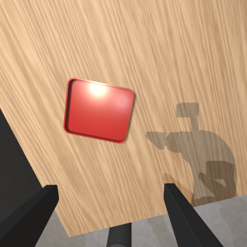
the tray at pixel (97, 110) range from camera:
372 millimeters
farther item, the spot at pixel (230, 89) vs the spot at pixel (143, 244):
The spot at pixel (143, 244)
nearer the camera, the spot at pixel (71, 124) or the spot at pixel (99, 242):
The spot at pixel (71, 124)
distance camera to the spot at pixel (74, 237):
1452 millimeters
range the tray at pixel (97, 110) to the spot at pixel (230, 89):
348 millimeters
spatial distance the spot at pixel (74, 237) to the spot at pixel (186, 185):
1653 millimeters
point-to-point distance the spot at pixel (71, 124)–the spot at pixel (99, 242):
1686 millimeters
